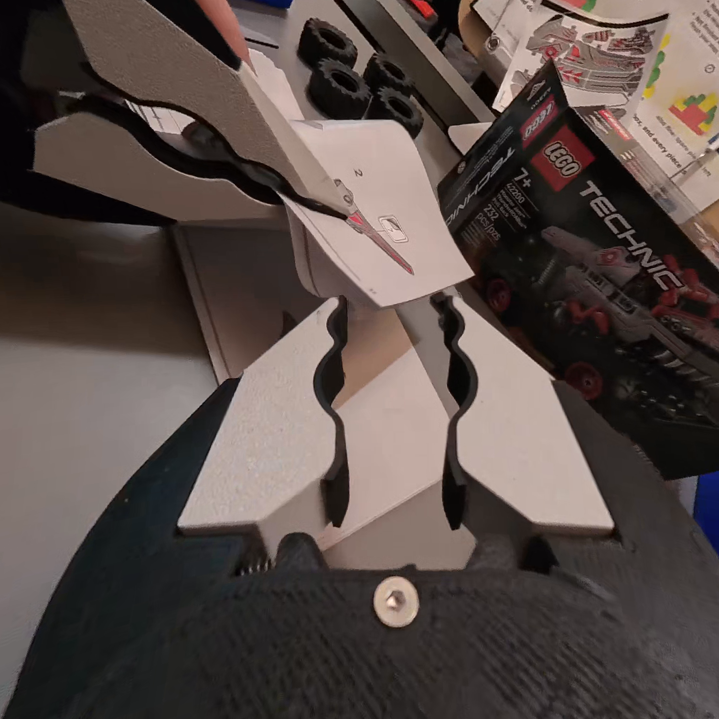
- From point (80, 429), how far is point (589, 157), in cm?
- 30.6 centimetres
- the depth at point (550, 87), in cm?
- Around 24.9 centimetres.
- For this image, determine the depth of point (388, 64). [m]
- Point (388, 64) sits about 0.394 metres away.
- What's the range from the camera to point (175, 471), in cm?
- It's 7.6 centimetres away.
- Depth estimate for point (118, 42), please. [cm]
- Roughly 10.8 centimetres.
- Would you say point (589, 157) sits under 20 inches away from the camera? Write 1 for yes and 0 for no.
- 1
